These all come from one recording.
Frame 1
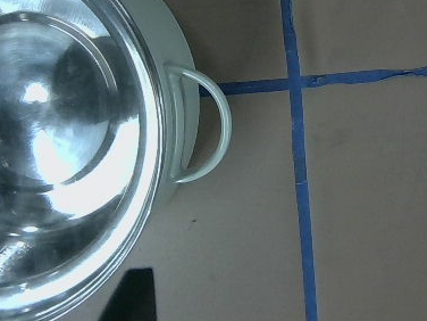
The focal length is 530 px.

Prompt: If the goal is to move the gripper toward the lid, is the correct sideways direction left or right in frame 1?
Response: left

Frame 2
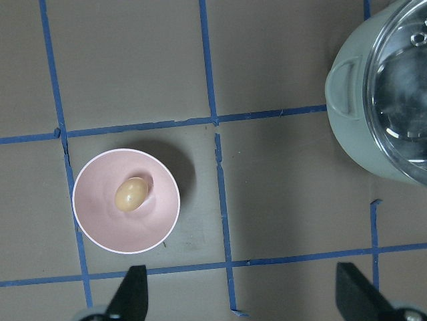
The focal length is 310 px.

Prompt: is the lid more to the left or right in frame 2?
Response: right

